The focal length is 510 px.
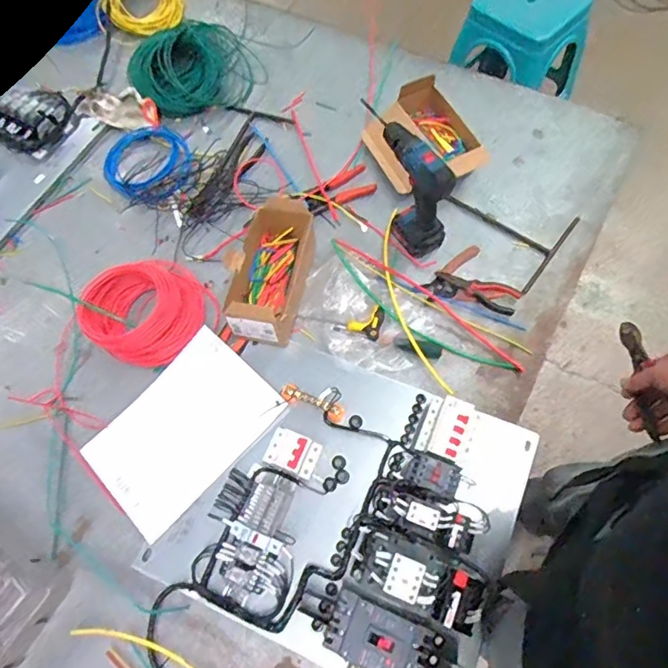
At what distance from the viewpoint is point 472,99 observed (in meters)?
1.08

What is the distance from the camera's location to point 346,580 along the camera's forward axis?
0.74m

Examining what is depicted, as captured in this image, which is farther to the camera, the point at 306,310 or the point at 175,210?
the point at 175,210

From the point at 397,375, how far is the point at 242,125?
0.63 m

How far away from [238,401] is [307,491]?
0.646ft

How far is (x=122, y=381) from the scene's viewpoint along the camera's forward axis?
34.45 inches

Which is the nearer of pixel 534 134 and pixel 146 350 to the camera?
pixel 146 350

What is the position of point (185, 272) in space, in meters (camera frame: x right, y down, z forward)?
(-0.276, -0.115, 0.947)

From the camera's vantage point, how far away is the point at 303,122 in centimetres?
110.8

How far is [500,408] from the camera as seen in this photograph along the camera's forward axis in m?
0.83

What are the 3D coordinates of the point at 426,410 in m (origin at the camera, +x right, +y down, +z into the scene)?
(0.147, 0.122, 0.809)

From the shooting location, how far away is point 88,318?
2.857 feet

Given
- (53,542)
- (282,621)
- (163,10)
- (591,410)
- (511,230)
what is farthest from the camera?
(591,410)

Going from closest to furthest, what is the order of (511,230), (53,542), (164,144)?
(53,542) < (511,230) < (164,144)

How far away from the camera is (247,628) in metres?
0.71

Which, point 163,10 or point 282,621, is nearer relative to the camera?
point 282,621

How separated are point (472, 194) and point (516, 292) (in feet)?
0.72

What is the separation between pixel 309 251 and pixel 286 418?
30.9 cm

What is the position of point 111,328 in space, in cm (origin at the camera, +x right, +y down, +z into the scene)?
(-38.6, -1.0, 88.6)

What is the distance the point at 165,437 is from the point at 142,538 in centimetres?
15.7

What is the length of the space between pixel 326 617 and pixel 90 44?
1251 millimetres

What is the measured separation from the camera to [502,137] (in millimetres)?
1031

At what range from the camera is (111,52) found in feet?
3.82
